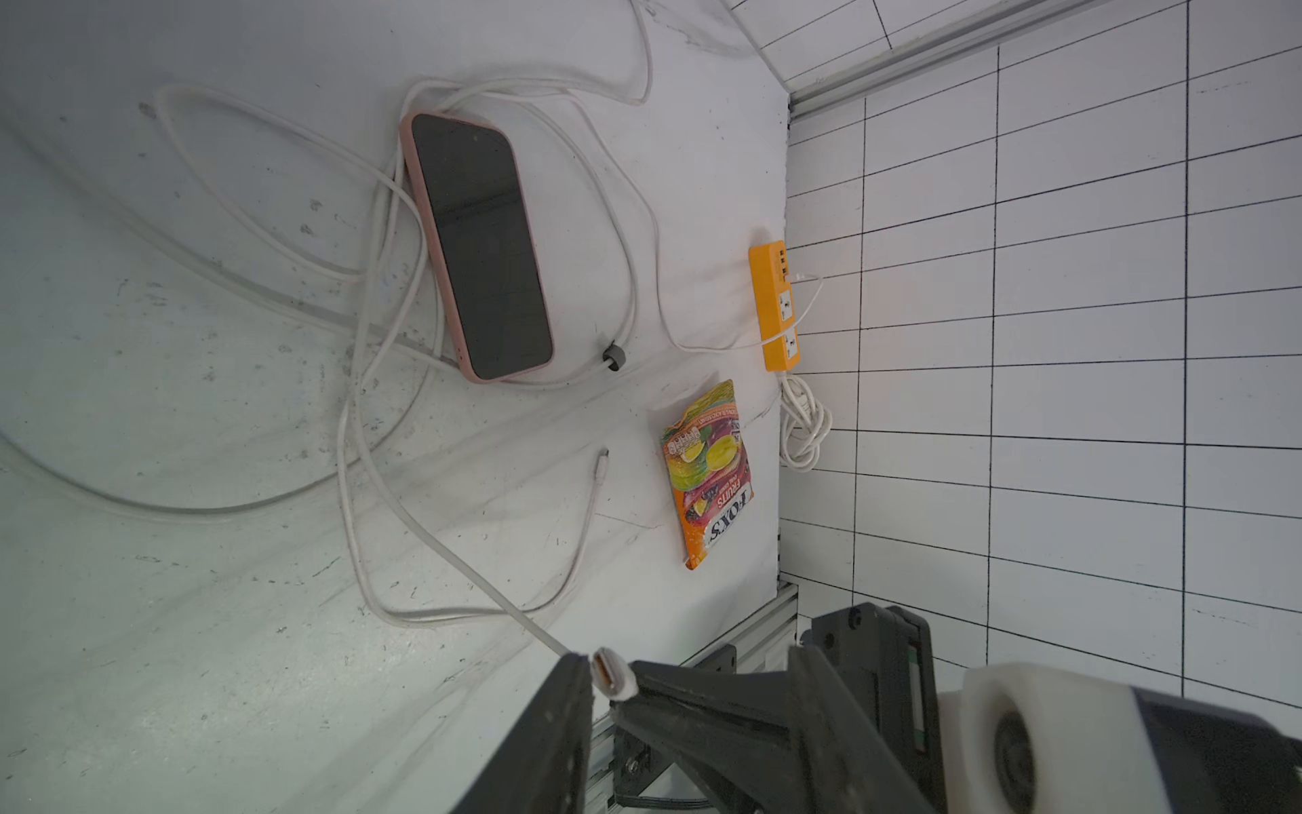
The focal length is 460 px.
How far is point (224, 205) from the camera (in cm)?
19.8
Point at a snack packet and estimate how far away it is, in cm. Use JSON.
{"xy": [707, 462], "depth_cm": 47.8}
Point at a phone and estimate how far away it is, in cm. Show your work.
Location: (458, 154)
Endpoints: (429, 252), (529, 228)
Apparent span = √((529 - 429)² + (252 - 228)²) = 103 px
Actual span ≈ 6.8 cm
Distance from the camera = focal length × actual span / apparent span = 460 × 6.8 / 103 = 30.4 cm
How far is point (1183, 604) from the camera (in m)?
0.47
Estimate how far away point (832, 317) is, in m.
0.68
